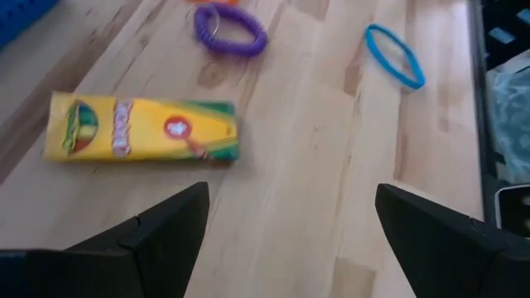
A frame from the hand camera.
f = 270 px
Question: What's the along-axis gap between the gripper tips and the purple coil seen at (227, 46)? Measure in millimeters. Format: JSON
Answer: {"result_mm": 102}

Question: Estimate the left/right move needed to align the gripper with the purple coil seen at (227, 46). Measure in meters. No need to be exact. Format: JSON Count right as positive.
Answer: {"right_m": -0.04}

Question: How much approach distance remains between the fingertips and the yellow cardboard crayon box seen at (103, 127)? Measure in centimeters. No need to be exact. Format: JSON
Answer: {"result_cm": 3}

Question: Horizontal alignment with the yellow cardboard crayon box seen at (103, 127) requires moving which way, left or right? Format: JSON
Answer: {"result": "left"}

